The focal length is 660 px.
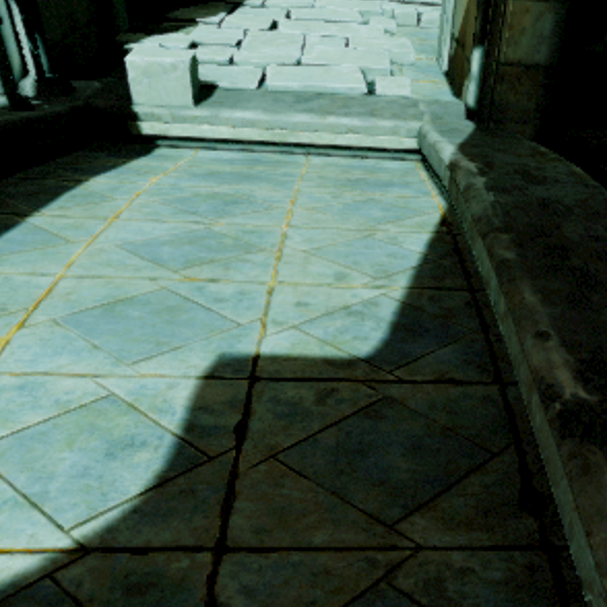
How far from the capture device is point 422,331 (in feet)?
8.90

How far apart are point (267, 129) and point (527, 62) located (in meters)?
2.11

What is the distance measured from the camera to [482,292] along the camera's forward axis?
304 centimetres

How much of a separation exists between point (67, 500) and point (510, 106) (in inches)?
190

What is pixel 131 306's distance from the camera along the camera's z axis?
2910 mm

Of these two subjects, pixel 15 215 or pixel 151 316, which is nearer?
pixel 151 316

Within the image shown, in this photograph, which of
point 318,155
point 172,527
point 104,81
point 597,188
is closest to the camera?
point 172,527

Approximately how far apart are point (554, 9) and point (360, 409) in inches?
166

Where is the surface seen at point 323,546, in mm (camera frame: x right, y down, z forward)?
(52, 666, 1744)

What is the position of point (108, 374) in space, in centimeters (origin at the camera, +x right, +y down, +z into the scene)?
(-67, 27, 247)

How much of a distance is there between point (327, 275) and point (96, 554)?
1.76 metres

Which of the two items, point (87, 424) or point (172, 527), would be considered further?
point (87, 424)

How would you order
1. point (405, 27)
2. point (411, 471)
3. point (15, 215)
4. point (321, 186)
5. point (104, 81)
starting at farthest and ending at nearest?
1. point (405, 27)
2. point (104, 81)
3. point (321, 186)
4. point (15, 215)
5. point (411, 471)

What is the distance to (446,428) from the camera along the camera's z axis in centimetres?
215

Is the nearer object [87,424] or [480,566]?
[480,566]

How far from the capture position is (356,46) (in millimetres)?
7645

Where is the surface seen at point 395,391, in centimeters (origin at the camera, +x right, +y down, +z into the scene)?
(33, 32, 234)

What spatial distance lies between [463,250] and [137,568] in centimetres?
241

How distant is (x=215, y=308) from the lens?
289 cm

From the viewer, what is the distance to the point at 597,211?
306cm

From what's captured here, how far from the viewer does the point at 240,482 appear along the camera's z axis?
77.6 inches

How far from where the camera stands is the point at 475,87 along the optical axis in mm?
5673

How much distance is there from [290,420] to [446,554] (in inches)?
29.0
